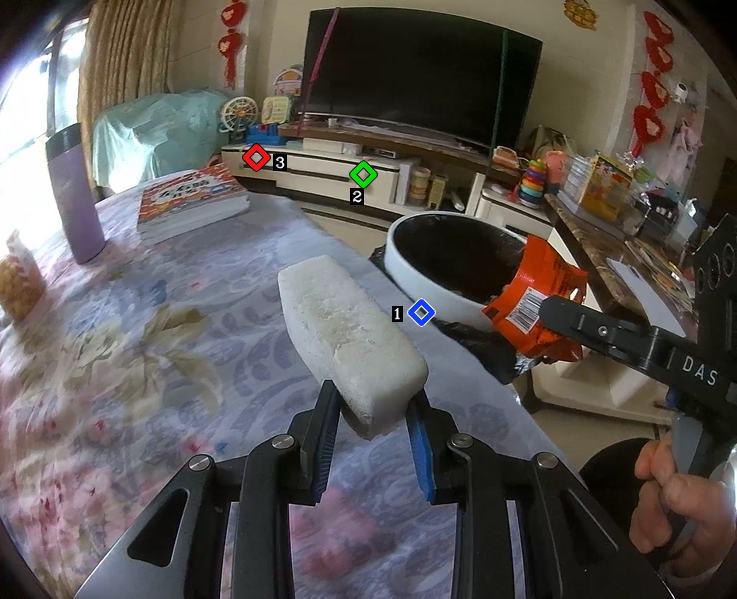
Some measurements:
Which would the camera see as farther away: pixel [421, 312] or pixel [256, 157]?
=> pixel [256, 157]
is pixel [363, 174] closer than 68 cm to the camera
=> No
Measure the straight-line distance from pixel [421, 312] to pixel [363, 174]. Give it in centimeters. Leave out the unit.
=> 125.6
